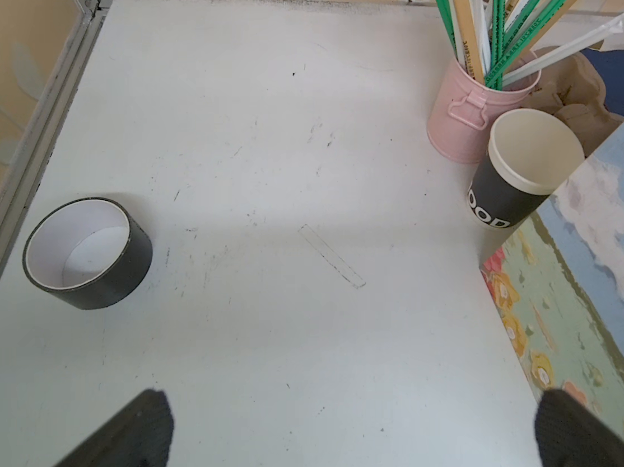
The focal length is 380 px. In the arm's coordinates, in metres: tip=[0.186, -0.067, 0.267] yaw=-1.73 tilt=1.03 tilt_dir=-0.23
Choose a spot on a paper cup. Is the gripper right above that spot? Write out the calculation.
Paper cup: pixel (501, 198)
Going straight down, the gripper lands at: (315, 440)
Offset right in the picture: about 0.172 m
Offset up in the picture: about 0.190 m
Picture right, in the arm's axes = (cos(yaw), sin(yaw)) = (cos(-1.73), sin(-1.73)) = (-0.159, -0.987)
Picture up, in the arm's axes = (-sin(yaw), cos(yaw)) = (0.987, -0.159)
Move = offset right * picture right + offset up * picture up = 0.172 * (-0.159, -0.987) + 0.190 * (0.987, -0.159) = (0.160, -0.200) m
New position = tip + move = (0.186, -0.067) + (0.160, -0.200) = (0.346, -0.267) m
Distance to move = sqrt(0.160^2 + (-0.200)^2) = 0.256 m
Lined up (within 0.02 m)? 0.256 >= 0.02, so no
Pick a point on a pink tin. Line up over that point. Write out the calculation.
Pink tin: pixel (460, 125)
Going straight down, the gripper lands at: (315, 440)
Offset right in the picture: about 0.149 m
Offset up in the picture: about 0.286 m
Picture right, in the arm's axes = (cos(yaw), sin(yaw)) = (cos(-1.73), sin(-1.73)) = (-0.159, -0.987)
Picture up, in the arm's axes = (-sin(yaw), cos(yaw)) = (0.987, -0.159)
Move = offset right * picture right + offset up * picture up = 0.149 * (-0.159, -0.987) + 0.286 * (0.987, -0.159) = (0.259, -0.193) m
New position = tip + move = (0.186, -0.067) + (0.259, -0.193) = (0.445, -0.260) m
Distance to move = sqrt(0.259^2 + (-0.193)^2) = 0.323 m
Already lined up (within 0.02 m)? 0.323 >= 0.02, so no
